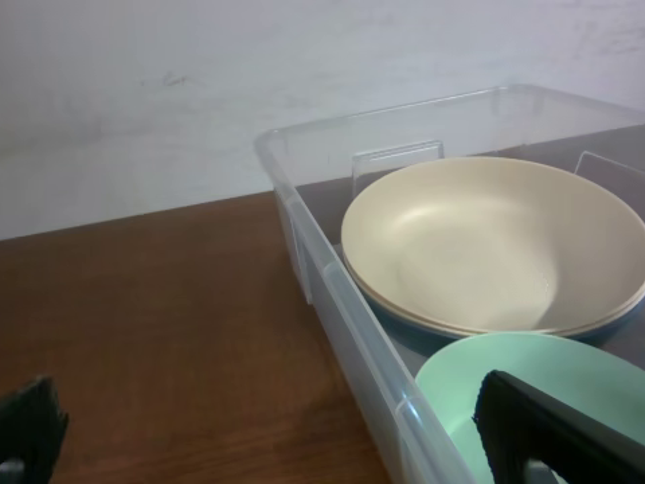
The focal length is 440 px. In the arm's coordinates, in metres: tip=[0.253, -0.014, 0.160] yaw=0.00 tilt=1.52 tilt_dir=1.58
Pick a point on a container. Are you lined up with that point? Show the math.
Container: at (629, 148)
Spot straight below the gripper: below the image
Gap right in the image ≈ 0.263 m
Gap up in the image ≈ 0.255 m
Image right, in the arm's axes = (cos(yaw), sin(yaw)) = (cos(0.00), sin(0.00)) = (1.000, 0.000)
Image up, in the arm's axes = (-sin(yaw), cos(yaw)) = (0.000, 1.000)
Move = gap right * image right + gap up * image up = 0.263 * (1.000, 0.000) + 0.255 * (0.000, 1.000) = (0.263, 0.255) m
Goal = tip + move = (0.253, -0.014) + (0.263, 0.255) = (0.516, 0.241) m
Distance to move = sqrt(0.263^2 + 0.255^2) = 0.366 m
Lined up (within 0.02 m)? 0.366 >= 0.02, so no
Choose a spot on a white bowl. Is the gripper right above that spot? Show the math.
White bowl: at (495, 246)
Spot straight below the gripper: below the image
Gap right in the image ≈ 0.171 m
Gap up in the image ≈ 0.255 m
Image right, in the arm's axes = (cos(yaw), sin(yaw)) = (cos(0.00), sin(0.00)) = (1.000, 0.000)
Image up, in the arm's axes = (-sin(yaw), cos(yaw)) = (0.000, 1.000)
Move = gap right * image right + gap up * image up = 0.171 * (1.000, 0.000) + 0.255 * (0.000, 1.000) = (0.171, 0.255) m
Goal = tip + move = (0.253, -0.014) + (0.171, 0.255) = (0.424, 0.241) m
Distance to move = sqrt(0.171^2 + 0.255^2) = 0.307 m
Lined up (within 0.02 m)? 0.307 >= 0.02, so no
